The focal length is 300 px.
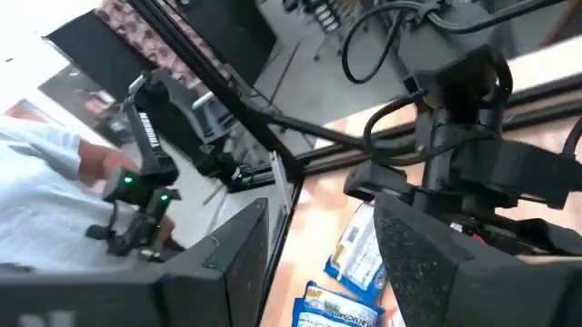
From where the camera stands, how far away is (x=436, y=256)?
67 mm

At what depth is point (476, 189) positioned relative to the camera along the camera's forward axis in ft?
0.76

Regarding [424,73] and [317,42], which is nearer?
[424,73]

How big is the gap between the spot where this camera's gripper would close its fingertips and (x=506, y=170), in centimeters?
16.2

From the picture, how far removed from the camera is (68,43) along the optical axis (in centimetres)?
223.5

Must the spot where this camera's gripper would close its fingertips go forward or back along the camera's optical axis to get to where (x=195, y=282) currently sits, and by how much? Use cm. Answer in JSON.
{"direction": "back", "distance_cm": 6.3}

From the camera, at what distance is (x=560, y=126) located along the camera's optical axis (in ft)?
1.47

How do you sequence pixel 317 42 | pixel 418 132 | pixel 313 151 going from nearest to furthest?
pixel 418 132 → pixel 313 151 → pixel 317 42

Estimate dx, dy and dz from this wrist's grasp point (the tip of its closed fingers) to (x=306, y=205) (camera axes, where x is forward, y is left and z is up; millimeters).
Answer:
(580, -24, -81)

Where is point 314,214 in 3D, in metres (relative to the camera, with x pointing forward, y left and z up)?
(0.653, -0.051, -0.114)

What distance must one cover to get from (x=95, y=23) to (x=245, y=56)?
179.7cm

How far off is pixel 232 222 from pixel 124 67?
2.90 meters

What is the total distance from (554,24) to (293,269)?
2.32 m

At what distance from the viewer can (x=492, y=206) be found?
23.2cm

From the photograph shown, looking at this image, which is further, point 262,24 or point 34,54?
point 262,24

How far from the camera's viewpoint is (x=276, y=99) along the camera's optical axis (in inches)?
140.35

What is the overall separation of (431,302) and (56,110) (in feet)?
10.45

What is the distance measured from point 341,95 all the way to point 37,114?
2.58 metres

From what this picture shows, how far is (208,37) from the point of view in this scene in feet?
11.40

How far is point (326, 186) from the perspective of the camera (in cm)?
69.0

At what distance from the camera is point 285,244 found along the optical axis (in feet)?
2.12

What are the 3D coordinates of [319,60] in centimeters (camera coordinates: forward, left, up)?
(357.8, -34.6, 125.3)

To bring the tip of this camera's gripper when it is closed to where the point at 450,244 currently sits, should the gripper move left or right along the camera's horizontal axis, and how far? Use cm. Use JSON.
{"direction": "right", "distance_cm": 2.7}

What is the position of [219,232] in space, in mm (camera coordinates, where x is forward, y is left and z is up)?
(77, 19, -18)

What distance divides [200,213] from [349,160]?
7.551ft

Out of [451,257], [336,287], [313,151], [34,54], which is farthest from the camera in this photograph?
[34,54]

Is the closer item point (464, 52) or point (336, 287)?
point (464, 52)
